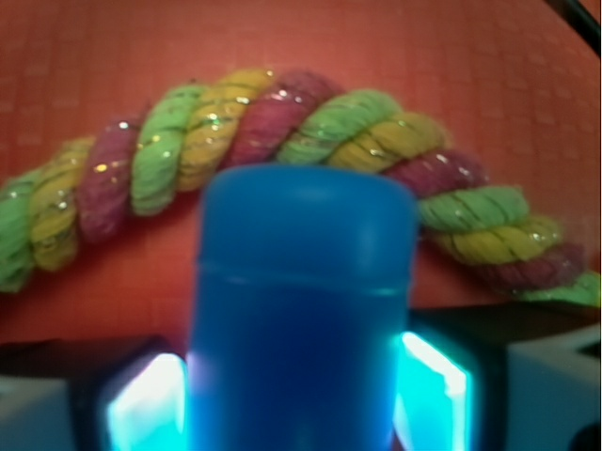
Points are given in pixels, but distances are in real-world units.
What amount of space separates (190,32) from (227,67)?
0.038 ft

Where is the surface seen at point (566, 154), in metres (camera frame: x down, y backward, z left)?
(-0.020, -0.074, -0.073)

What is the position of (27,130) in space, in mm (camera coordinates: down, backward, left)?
(-22, -63, 57)

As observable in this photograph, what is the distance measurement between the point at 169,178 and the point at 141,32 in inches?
1.57

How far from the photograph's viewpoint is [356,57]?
0.069 metres

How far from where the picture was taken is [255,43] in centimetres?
6.7

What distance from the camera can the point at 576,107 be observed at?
0.244 ft

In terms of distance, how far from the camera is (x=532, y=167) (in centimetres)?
7.2

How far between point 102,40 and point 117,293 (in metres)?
0.056

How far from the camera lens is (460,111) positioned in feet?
0.232

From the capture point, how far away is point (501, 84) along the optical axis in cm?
7.2

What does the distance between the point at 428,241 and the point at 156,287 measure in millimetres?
60

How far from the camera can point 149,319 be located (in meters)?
0.064

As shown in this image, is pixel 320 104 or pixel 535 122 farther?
pixel 535 122

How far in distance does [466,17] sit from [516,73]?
1.9cm

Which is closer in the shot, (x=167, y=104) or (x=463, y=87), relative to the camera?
(x=167, y=104)

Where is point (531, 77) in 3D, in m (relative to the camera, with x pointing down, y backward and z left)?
(-0.039, -0.073, -0.063)

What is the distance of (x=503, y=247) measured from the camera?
2.14 inches

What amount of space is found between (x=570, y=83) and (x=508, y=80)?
22 mm

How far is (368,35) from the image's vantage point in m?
0.069
